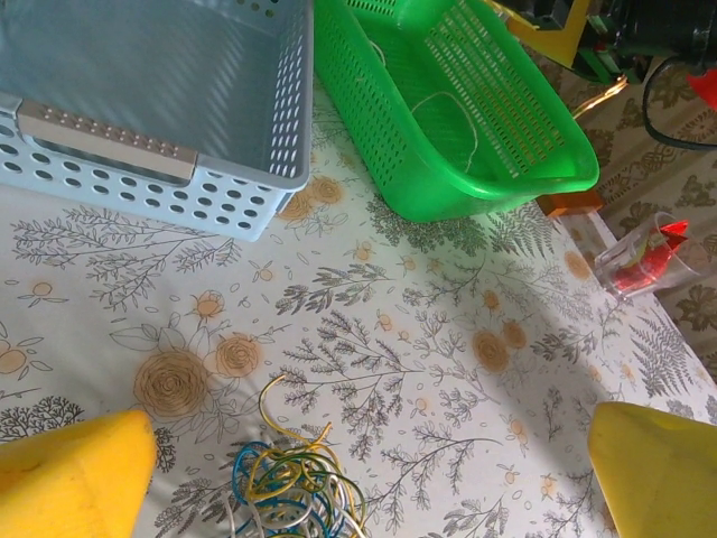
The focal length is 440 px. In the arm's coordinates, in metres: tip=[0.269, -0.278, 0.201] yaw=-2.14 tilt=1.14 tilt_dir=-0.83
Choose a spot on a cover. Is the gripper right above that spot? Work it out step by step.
Cover: at (448, 370)
Where the gripper would land: (202, 519)
Error right in the image ≈ 0.172 m
Error up in the image ≈ 0.112 m
Image right, in the arm's axes = (cos(yaw), sin(yaw)) = (cos(-2.14), sin(-2.14)) = (-0.539, -0.842)
Image up, in the arm's axes = (-sin(yaw), cos(yaw)) = (0.842, -0.539)
Move = error right × image right + error up × image up = 0.172 × (-0.539, -0.842) + 0.112 × (0.842, -0.539) = (0.002, -0.205) m
Goal = tip + move = (0.269, -0.278) + (0.002, -0.205) = (0.271, -0.483) m
Length of the move = √(0.002² + (-0.205)²) = 0.205 m
Lined up (within 0.02 m)? 0.205 ≥ 0.02, so no
